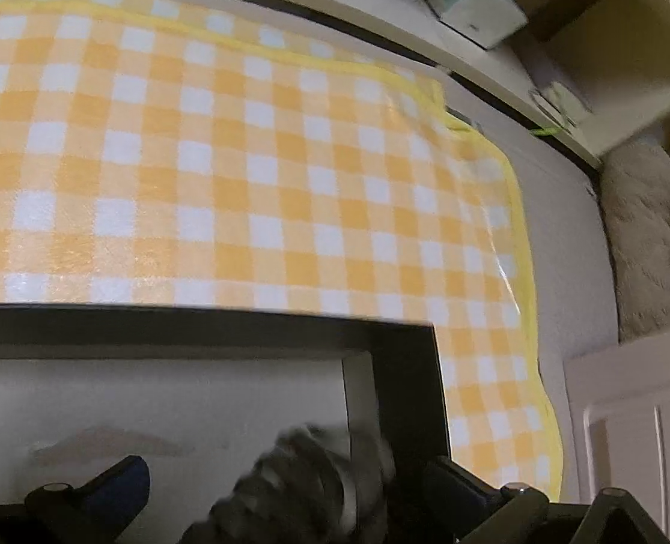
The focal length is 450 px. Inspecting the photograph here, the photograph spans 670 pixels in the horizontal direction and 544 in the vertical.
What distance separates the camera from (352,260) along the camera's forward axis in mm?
263

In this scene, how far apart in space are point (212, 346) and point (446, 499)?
0.375ft

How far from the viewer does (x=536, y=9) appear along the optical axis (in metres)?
0.621

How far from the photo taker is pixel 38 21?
186mm

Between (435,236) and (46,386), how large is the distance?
0.249 meters

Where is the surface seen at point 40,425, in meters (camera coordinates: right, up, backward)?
(-0.117, -0.057, -0.144)

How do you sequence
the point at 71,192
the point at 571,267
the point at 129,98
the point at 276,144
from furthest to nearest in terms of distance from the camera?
the point at 571,267
the point at 276,144
the point at 129,98
the point at 71,192

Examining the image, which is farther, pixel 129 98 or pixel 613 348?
pixel 613 348

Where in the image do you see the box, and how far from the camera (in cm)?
[408,382], 19.2 cm

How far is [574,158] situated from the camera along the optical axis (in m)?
0.609

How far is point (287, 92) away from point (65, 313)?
209mm

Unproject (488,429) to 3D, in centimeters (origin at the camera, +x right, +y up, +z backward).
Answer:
(10.3, -9.9, -27.2)

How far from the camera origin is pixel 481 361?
29.5 cm

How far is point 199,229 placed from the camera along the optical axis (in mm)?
215

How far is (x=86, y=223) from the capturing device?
0.182 meters

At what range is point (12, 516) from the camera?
0.224 feet

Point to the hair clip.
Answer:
(306, 496)

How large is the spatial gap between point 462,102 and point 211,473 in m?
0.431

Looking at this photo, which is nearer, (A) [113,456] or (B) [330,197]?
(A) [113,456]
